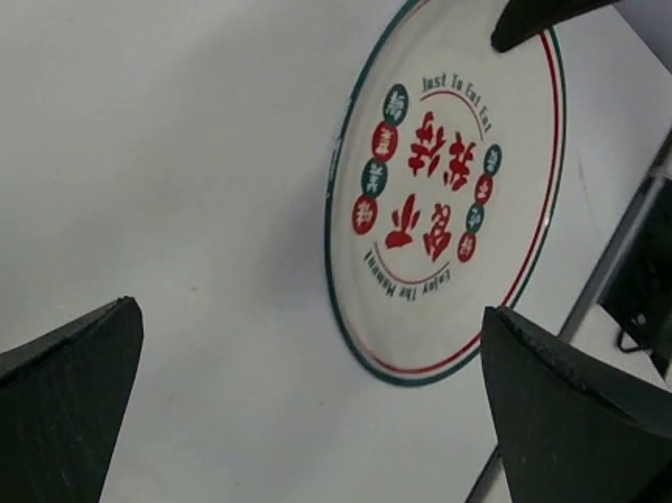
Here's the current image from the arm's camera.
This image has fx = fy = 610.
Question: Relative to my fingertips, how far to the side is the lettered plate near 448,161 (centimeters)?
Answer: 6.2 centimeters right

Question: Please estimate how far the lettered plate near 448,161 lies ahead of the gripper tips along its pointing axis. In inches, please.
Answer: Around 5.8 inches

